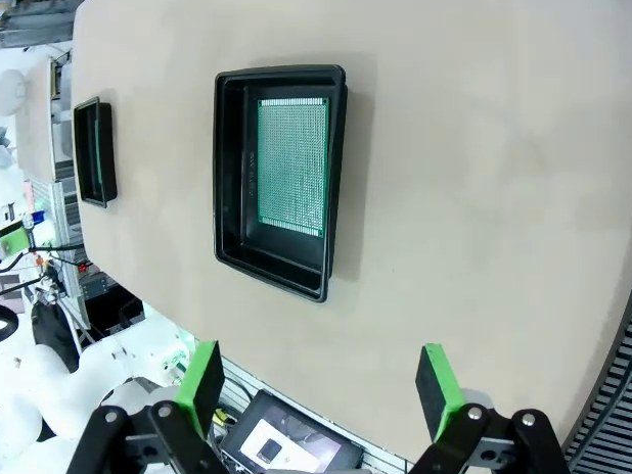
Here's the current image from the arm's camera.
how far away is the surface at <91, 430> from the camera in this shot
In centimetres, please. about 7.8 cm
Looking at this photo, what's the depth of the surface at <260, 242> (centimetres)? about 37.3 cm
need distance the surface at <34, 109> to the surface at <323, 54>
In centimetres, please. about 185.3 cm
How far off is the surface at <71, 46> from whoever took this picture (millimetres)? about 2249 mm
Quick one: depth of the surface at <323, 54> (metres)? about 0.276 m
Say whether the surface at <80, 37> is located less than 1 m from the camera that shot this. yes
